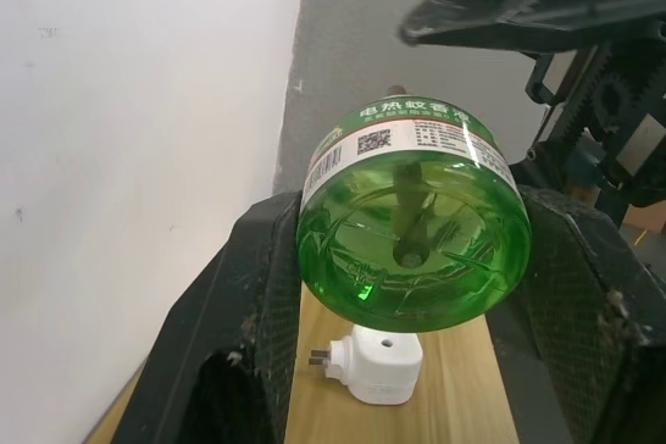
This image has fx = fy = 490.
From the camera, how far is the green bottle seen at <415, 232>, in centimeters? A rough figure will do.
About 9 centimeters from the camera.
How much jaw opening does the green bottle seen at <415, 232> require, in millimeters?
The green bottle seen at <415, 232>: about 40 millimeters.
